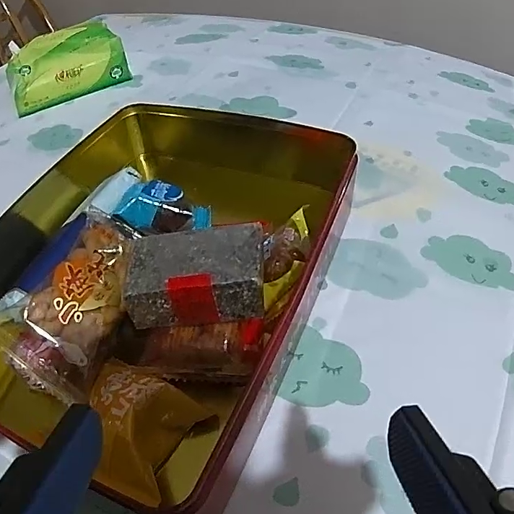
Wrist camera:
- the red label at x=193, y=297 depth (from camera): 17.9 cm
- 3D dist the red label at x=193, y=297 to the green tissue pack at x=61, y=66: 36.9 cm
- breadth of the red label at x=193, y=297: 1.8 cm
